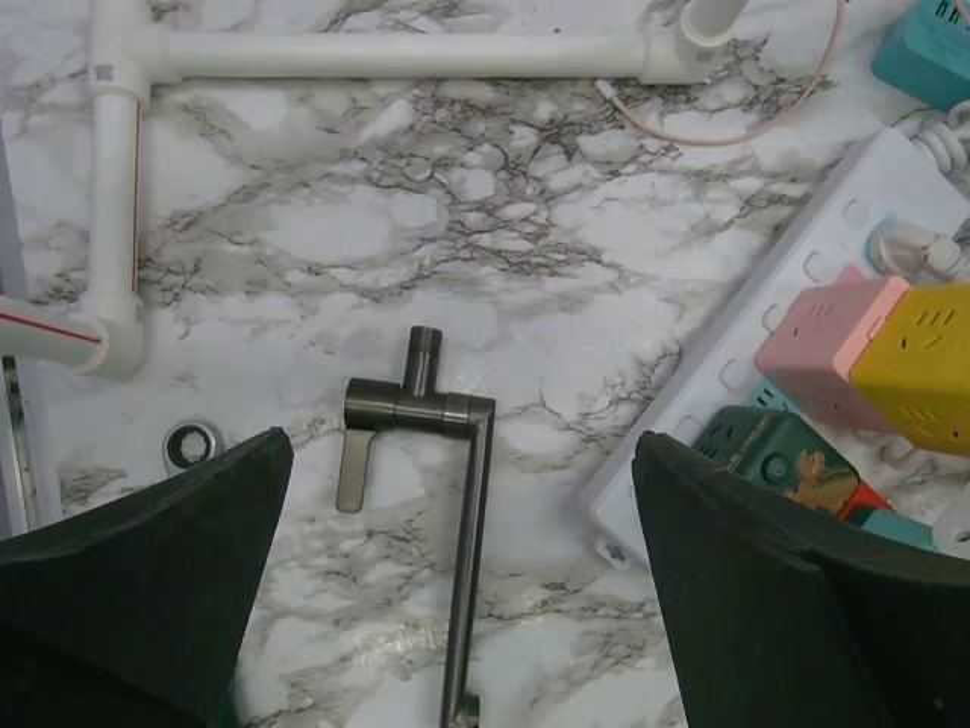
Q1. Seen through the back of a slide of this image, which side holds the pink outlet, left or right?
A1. left

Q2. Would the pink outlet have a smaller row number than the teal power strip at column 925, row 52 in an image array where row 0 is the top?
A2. no

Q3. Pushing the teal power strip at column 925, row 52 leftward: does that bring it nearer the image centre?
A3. yes

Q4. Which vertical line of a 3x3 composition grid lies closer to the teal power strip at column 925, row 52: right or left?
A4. right

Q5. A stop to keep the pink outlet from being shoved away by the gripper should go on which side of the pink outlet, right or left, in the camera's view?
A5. right

